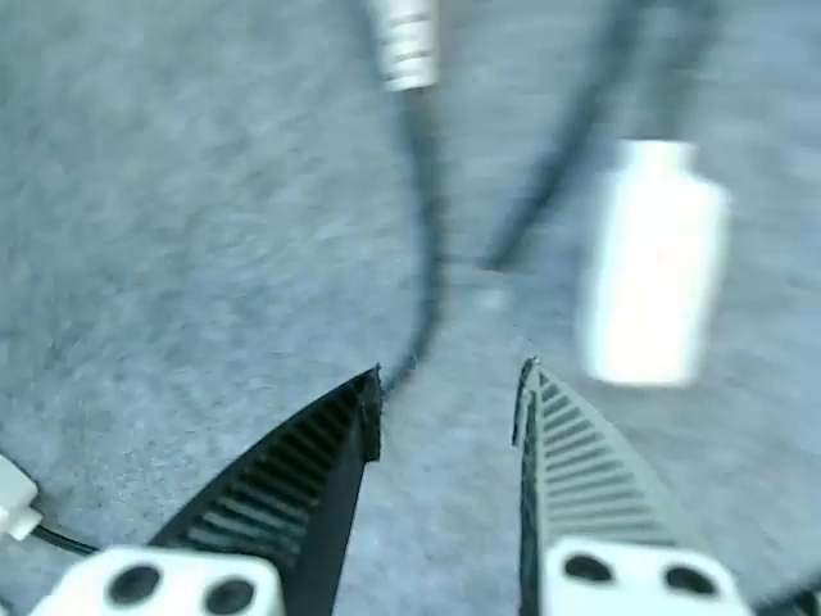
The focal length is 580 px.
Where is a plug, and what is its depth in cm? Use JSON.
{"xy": [403, 39], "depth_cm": 14.0}
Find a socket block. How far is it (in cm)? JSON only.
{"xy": [649, 263], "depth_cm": 15.1}
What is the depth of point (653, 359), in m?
0.16
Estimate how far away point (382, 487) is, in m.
0.19
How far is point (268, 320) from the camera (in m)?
0.17
